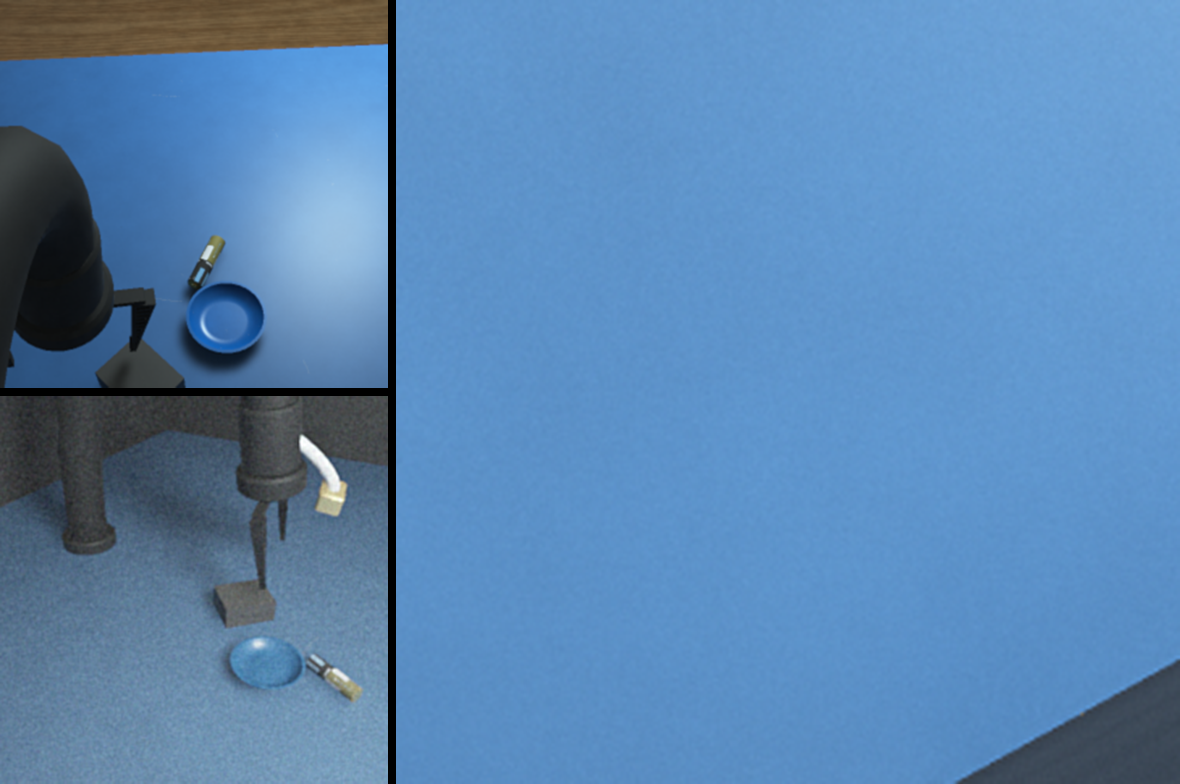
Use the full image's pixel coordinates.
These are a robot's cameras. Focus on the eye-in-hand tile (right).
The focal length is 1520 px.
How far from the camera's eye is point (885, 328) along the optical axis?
14.2cm

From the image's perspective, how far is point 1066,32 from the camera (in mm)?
136

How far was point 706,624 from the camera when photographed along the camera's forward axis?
0.149 meters

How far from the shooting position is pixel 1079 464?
0.145 meters

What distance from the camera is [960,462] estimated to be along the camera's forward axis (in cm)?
14.5

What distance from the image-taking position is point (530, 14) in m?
0.136
